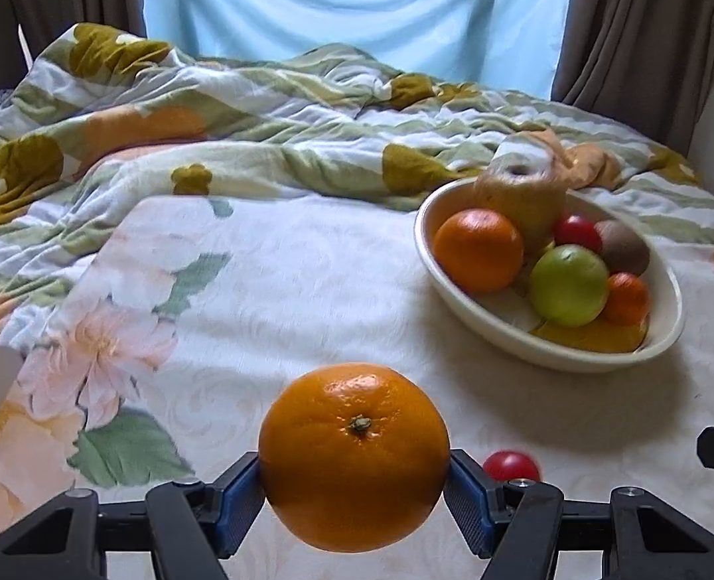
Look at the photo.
Along the viewing direction, how far away is the spot at pixel column 507, row 348? Roughly is fine.
Approximately 27 cm.
Can you measure the rumpled floral quilt at column 123, row 150 to the spot at pixel column 127, row 66? Roughly is fine.
Somewhere around 26 cm.
How far is the spot at pixel column 450, row 375 away from the spot at pixel column 555, row 93? Roughly is fine.
Looks like 142 cm.
Depth of the rumpled floral quilt at column 123, row 150 from the viewer? Roughly is fine.
Close to 79 cm.
From where the camera stands, is the spot at pixel column 384, row 519 or the spot at pixel column 73, row 161 closer?
Looks like the spot at pixel column 384, row 519.
Depth to the spot at pixel column 555, row 93, please. Roughly is fine.
I'd estimate 139 cm.
